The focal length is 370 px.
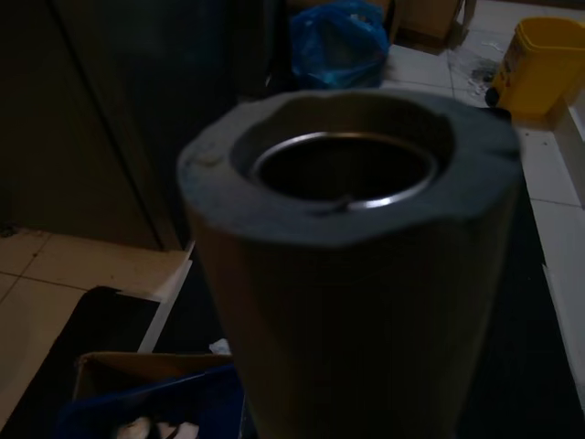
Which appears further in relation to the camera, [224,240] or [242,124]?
[242,124]

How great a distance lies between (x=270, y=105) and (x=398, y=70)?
153.2cm

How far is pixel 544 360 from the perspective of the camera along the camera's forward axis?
2.586ft

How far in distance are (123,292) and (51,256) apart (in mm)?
221

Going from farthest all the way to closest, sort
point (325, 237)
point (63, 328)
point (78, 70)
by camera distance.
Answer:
point (63, 328)
point (78, 70)
point (325, 237)

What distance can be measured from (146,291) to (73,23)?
57.7 cm

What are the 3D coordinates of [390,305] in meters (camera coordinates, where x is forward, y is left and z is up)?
(0.060, -0.016, -0.014)

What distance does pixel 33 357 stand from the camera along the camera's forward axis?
2.525ft

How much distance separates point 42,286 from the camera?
86.2cm

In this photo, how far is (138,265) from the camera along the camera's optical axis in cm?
89.8

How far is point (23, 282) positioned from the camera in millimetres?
867

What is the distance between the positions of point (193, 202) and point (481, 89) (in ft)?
5.257

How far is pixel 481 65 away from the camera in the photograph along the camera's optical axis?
1.505 metres

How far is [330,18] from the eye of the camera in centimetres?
113.0

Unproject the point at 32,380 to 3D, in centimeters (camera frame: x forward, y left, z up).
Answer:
(74.2, 51.9, -32.5)

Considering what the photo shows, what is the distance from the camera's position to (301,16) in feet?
3.756

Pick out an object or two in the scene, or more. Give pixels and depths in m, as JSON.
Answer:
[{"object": "yellow bucket", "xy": [547, 58], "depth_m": 1.147}]

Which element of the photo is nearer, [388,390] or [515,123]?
[388,390]
